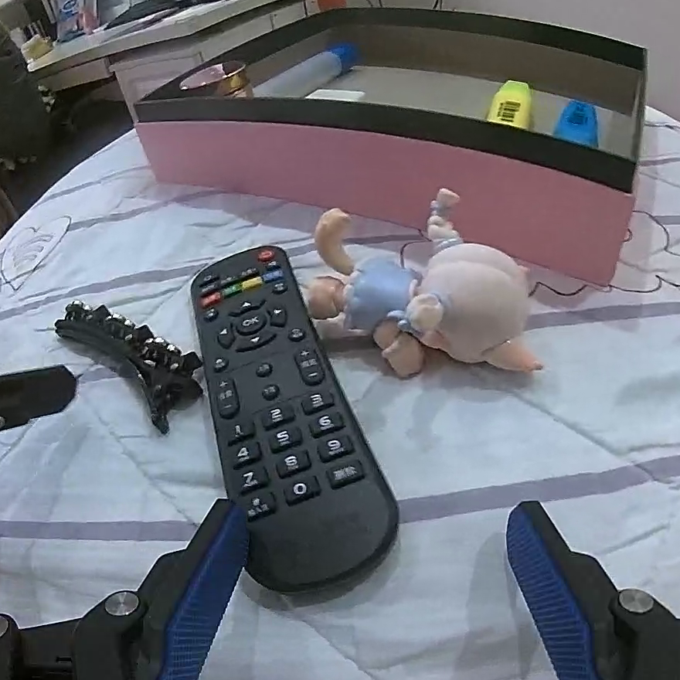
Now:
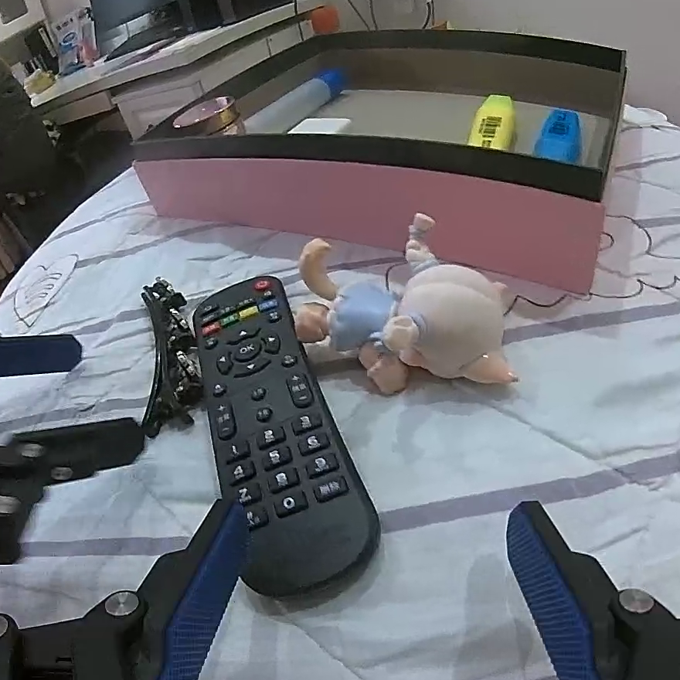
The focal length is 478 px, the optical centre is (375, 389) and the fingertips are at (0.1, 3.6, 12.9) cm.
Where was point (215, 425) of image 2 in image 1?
[216, 402]
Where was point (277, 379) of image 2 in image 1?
[283, 354]
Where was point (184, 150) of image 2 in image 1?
[190, 111]
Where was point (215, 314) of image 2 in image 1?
[215, 283]
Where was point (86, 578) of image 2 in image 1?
[75, 563]
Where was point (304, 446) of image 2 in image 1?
[316, 427]
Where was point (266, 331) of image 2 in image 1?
[271, 303]
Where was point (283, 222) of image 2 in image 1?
[292, 191]
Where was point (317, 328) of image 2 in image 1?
[330, 303]
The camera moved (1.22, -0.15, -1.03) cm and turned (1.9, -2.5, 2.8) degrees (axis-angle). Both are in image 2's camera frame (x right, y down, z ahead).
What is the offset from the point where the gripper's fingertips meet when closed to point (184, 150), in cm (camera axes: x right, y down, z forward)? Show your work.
Match in image 1: (190, 111)
Lens distortion: too large to triangulate
Depth by eye ≈ 23.4 cm
Right of the camera ≈ -11.0 cm
Down from the camera ≈ -13.7 cm
From the fingertips = (right, down, depth) - fingertips = (-11.0, -13.7, 23.4) - (0.1, 3.6, 12.9) = (-11.1, -17.3, 10.5) cm
Between the fingers? no
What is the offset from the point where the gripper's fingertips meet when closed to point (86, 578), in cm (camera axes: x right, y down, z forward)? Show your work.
Match in image 1: (75, 563)
Lens distortion: too large to triangulate
Depth by eye ≈ 13.9 cm
Right of the camera ≈ -10.4 cm
Down from the camera ≈ 6.8 cm
From the fingertips = (right, down, depth) - fingertips = (-10.4, 6.8, 13.9) - (0.1, 3.6, 12.9) = (-10.5, 3.2, 1.0) cm
Between the fingers? no
